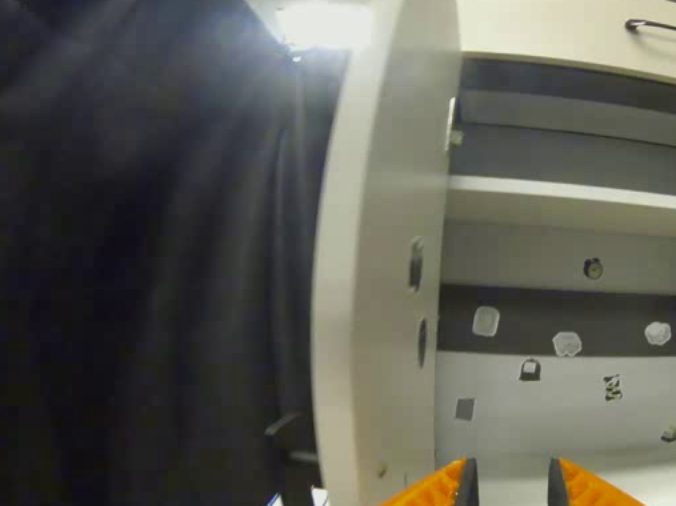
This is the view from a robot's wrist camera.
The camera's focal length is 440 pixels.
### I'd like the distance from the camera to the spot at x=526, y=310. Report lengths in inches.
About 11.0 inches

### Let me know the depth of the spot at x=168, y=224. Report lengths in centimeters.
About 43.8 centimeters

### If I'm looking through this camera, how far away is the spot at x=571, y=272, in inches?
About 10.6 inches

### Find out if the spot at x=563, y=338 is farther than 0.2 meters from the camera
Yes

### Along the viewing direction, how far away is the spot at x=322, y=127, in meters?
About 0.475 meters

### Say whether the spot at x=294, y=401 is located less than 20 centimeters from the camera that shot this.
No

